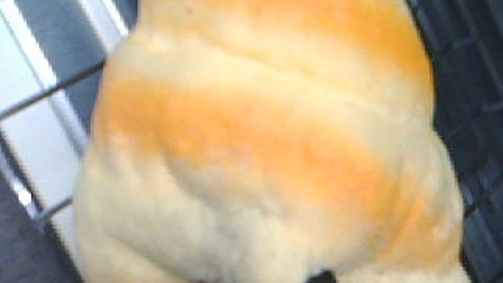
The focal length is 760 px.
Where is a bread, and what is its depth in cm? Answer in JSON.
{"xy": [266, 154], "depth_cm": 10.8}
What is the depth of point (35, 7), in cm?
21.1
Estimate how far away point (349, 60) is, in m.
0.117
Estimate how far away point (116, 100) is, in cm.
11.7
